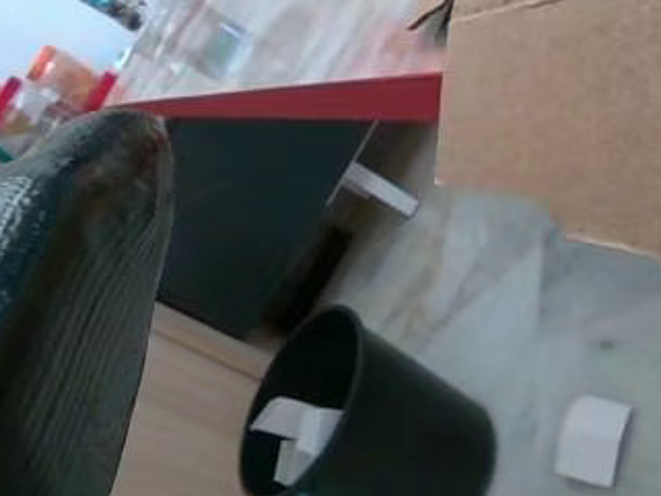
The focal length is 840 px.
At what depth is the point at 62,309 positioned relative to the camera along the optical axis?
0.066 metres

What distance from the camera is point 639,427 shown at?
92.9 cm

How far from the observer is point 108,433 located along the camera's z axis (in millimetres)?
79

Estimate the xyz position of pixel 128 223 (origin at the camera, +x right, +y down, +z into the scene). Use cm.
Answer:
(-1.8, -0.2, 7.8)

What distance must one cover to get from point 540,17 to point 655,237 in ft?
0.104

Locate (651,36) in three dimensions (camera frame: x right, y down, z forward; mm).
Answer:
(33, -22, 83)

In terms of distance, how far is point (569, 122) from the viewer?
9.6 cm

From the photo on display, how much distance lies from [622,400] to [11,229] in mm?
964

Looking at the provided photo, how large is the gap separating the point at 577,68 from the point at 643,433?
92.1 cm

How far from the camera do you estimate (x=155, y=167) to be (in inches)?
3.42

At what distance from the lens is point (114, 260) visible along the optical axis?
75 mm

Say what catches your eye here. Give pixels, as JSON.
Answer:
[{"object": "black rubbish bin", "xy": [375, 427]}]

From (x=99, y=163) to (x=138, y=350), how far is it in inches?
0.81

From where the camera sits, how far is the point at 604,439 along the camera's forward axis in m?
0.944

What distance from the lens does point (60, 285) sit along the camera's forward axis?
0.067m
